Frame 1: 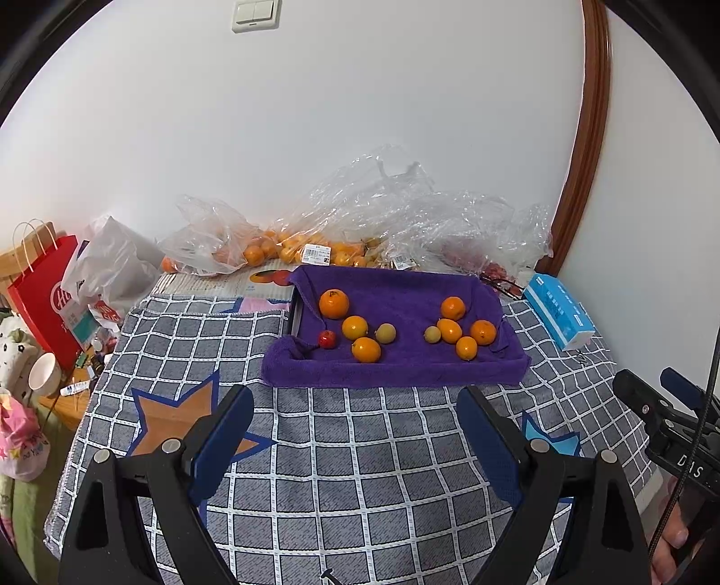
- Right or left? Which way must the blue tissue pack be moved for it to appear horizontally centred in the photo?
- left
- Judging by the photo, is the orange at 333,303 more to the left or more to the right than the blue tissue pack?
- left
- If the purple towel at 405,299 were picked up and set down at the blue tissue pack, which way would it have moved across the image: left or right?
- right
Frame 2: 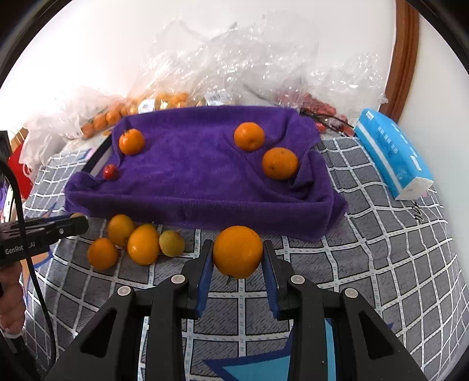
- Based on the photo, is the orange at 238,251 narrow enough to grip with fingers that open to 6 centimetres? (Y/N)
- Y
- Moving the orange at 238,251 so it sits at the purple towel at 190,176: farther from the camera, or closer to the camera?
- farther
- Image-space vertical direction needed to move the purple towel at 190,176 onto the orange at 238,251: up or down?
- down
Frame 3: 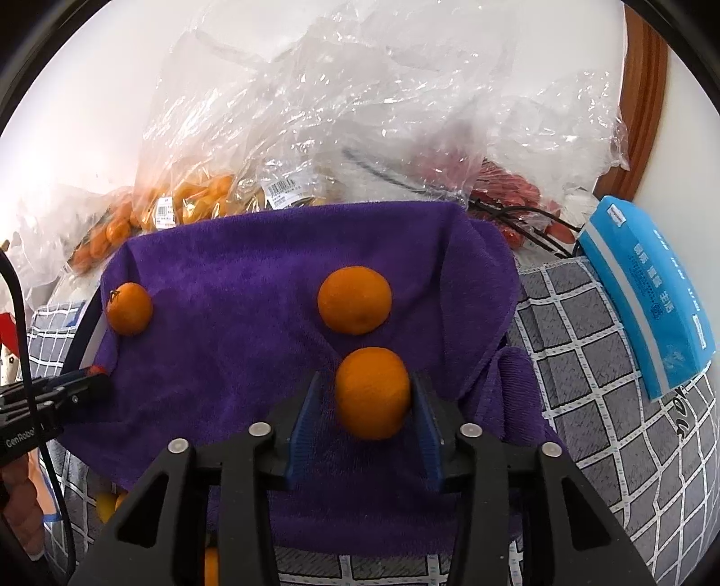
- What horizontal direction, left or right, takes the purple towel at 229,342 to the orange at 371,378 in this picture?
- right
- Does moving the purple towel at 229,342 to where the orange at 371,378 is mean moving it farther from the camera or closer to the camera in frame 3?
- closer
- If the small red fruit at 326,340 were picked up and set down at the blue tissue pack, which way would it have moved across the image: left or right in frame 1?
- right
